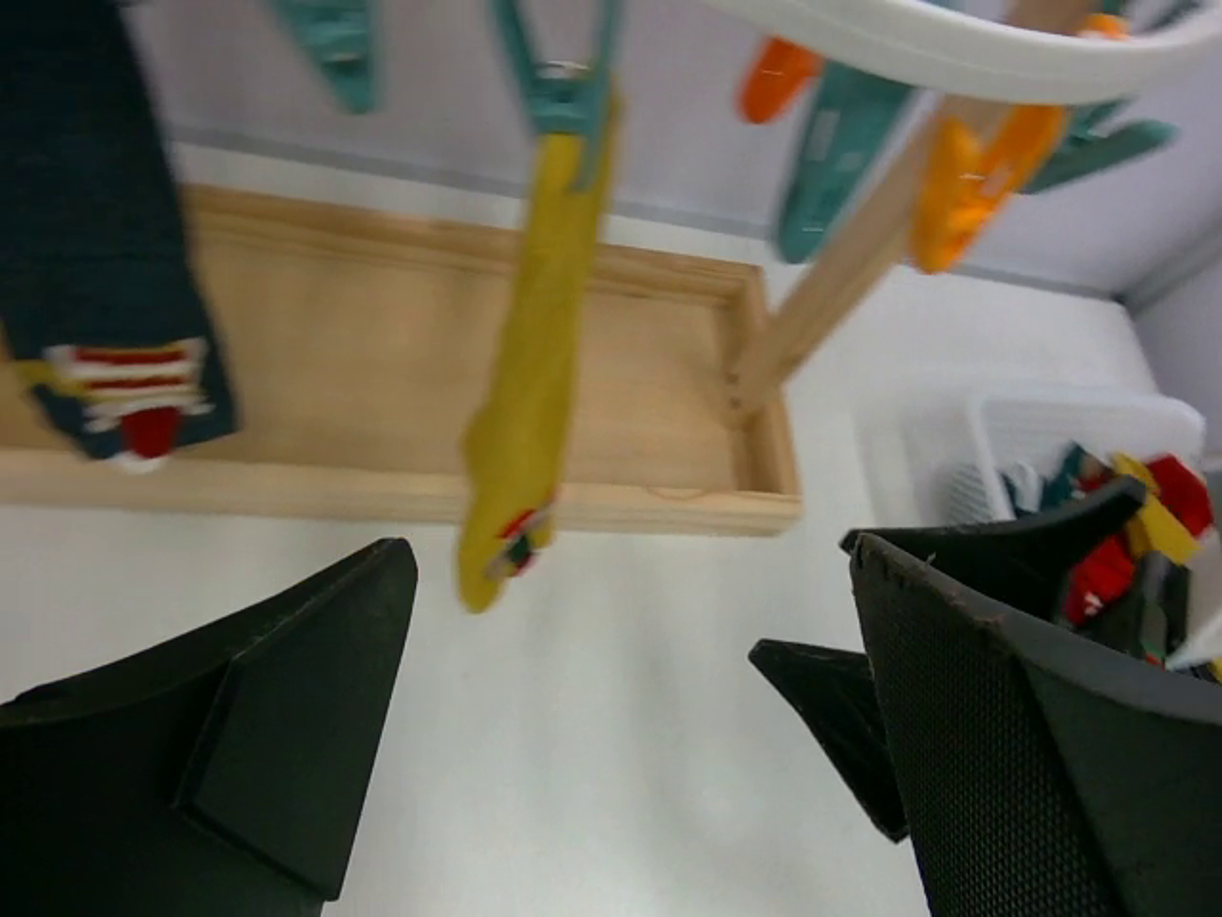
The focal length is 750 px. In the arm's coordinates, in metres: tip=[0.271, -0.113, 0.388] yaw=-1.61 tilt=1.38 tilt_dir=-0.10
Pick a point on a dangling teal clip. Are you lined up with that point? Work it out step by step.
Dangling teal clip: pixel (854, 109)
Spot straight below the gripper: (461, 764)
Gap right in the picture: about 0.042 m
Gap up in the picture: about 0.097 m
Picture right, in the arm's axes = (cos(yaw), sin(yaw)) = (cos(-1.61), sin(-1.61)) = (-0.039, -0.999)
Picture up, in the arm's axes = (-sin(yaw), cos(yaw)) = (0.999, -0.039)
Move = gap right * picture right + gap up * picture up = 0.042 * (-0.039, -0.999) + 0.097 * (0.999, -0.039) = (0.095, -0.046) m
Goal = tip + move = (0.271, -0.113) + (0.095, -0.046) = (0.366, -0.159) m
Distance to move = sqrt(0.095^2 + (-0.046)^2) = 0.106 m
Lined up (within 0.02 m)? 0.106 >= 0.02, so no
